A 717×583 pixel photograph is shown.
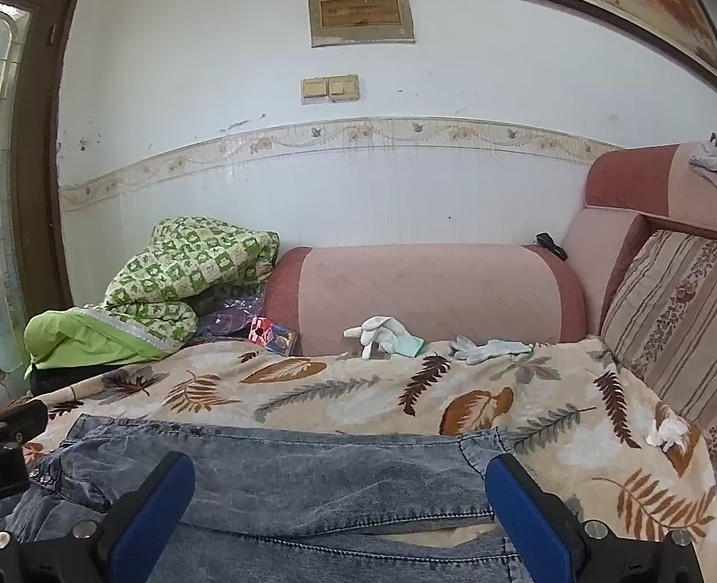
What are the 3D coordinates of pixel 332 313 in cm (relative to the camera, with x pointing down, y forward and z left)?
(4.8, 77.9, 5.8)

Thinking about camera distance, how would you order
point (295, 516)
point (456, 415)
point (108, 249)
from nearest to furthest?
point (295, 516), point (456, 415), point (108, 249)

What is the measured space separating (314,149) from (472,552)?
1.034 metres

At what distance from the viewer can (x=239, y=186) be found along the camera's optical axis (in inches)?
40.35

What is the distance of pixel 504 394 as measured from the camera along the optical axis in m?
0.520

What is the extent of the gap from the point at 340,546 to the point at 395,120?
1.047 m

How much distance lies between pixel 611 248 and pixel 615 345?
0.937 feet

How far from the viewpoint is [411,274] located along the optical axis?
2.641 ft

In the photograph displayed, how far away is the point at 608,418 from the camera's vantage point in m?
0.426

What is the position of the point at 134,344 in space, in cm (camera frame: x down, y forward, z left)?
(9.7, 63.1, 47.2)

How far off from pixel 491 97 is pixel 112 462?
1266mm

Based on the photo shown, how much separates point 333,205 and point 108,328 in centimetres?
69.8

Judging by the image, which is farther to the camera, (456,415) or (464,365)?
(464,365)

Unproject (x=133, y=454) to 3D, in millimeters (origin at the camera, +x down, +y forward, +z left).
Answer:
(195, 341, 285)

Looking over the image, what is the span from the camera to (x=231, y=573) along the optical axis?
8.21 inches

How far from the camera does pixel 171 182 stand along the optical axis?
102.6cm

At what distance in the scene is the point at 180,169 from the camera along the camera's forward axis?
1.017 m

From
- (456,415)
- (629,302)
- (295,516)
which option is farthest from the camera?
(629,302)

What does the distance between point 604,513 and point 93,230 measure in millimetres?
1591

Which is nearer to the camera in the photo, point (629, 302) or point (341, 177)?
point (629, 302)

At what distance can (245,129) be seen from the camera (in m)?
0.991

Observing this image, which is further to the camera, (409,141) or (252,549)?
(409,141)

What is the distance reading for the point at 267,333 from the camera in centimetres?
78.0
